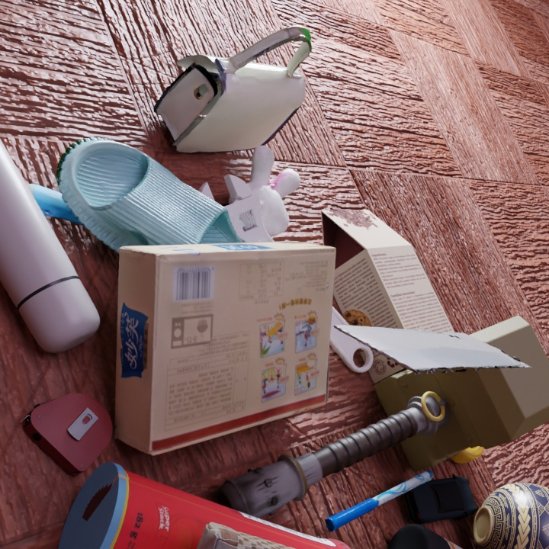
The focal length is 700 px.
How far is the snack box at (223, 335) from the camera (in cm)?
59.6
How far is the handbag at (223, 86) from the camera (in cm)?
75.1
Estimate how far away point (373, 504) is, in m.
0.680
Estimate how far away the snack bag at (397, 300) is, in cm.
83.1
